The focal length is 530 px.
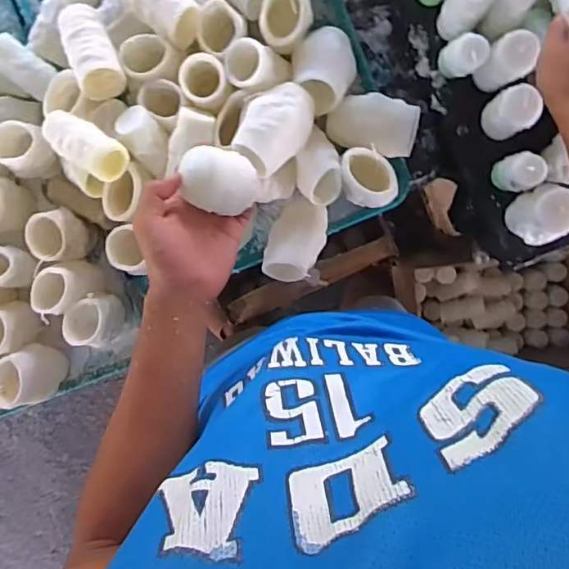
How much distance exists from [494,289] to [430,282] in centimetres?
17.3

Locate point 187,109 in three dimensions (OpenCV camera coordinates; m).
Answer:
(-0.121, -0.218, 0.653)

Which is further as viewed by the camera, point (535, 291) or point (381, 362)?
point (535, 291)

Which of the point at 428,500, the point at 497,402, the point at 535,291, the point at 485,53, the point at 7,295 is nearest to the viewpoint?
the point at 428,500

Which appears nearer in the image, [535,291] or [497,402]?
[497,402]

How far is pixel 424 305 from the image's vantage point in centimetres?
134.4

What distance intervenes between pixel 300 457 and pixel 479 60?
48.4 cm

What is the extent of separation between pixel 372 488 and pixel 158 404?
22.0 cm

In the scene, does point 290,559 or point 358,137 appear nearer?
point 290,559

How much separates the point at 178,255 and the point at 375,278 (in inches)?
41.24

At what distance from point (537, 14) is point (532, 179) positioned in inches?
7.86

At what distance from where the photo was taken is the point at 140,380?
0.46 m

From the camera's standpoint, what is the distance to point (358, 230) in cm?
132.9

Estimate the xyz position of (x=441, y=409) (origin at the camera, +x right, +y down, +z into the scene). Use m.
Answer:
(0.105, 0.084, 0.352)

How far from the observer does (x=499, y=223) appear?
71.9cm

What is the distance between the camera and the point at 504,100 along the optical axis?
0.61m

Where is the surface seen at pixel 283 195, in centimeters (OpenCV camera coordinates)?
(-0.1, -12.2, 71.8)

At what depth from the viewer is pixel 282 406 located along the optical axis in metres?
0.42

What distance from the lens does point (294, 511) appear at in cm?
33.0

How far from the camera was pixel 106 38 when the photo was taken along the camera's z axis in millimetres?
657

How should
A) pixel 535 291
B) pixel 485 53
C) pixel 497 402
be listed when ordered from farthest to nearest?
1. pixel 535 291
2. pixel 485 53
3. pixel 497 402

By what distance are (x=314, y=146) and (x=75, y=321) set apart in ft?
1.34

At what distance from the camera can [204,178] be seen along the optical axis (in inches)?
18.12
